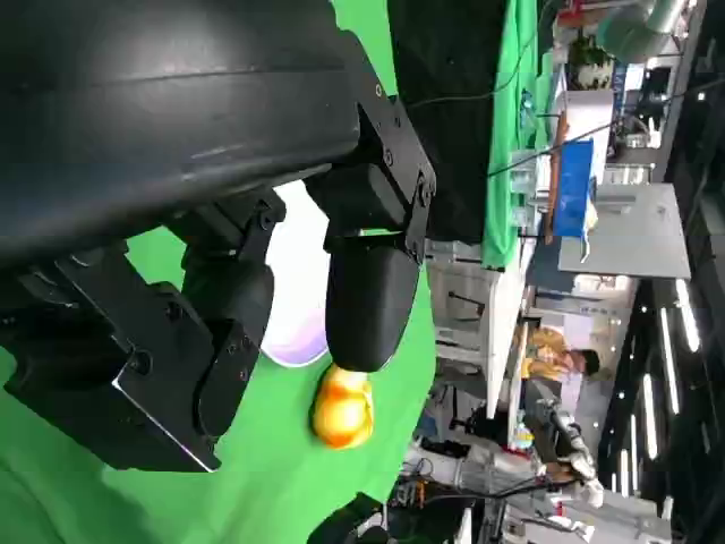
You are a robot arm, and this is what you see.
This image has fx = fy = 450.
Input: the roll at 342,409 or the surface at 625,428 nearer to camera
Use a full sentence.
Output: In the comparison between the roll at 342,409 and the surface at 625,428, the closer to the camera is the roll at 342,409.
Input: the surface at 603,298 or the surface at 364,438 nearer to camera
Use a full sentence.
Output: In the comparison between the surface at 603,298 and the surface at 364,438, the closer to the camera is the surface at 364,438.
Input: the surface at 564,510 or the surface at 223,460 nearer to camera
Use a full sentence.
Output: In the comparison between the surface at 564,510 and the surface at 223,460, the closer to the camera is the surface at 223,460.
Input: the surface at 632,312 or the surface at 508,110 nearer to camera
Use a full sentence.
Output: In the comparison between the surface at 632,312 and the surface at 508,110, the closer to the camera is the surface at 508,110.
Input: How far is the surface at 603,298 located from the roll at 342,409 (meters)? Use a full sentence.
Output: The distance of the surface at 603,298 from the roll at 342,409 is about 5.95 m.
